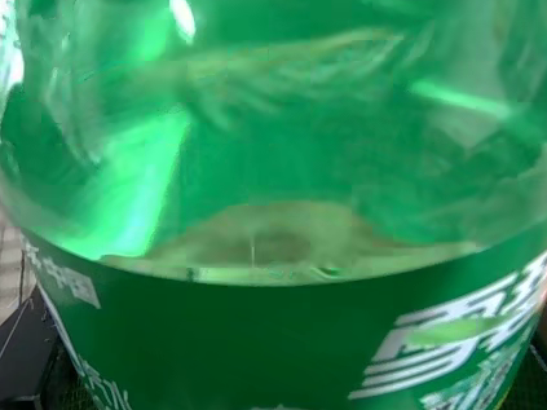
**What distance is pixel column 40, row 280 from the camera at? Give it in inches. Roughly is fine. Reply in plain English.**
Approximately 2in.

**What is the Euclidean distance between pixel column 40, row 280 and pixel column 499, row 375? Give it in inches. Roughly is fine. Reply in plain English.**
Straight line: 2in.

**Estimate the distance from the camera to pixel column 536, row 392. Give it in inches. Roughly is fine. Reply in plain English.**
Its depth is about 3in.

**Would pixel column 499, row 375 be more than 1in from the camera in this shot?**
yes

**is pixel column 497, row 396 further away than 6in from cam**
no

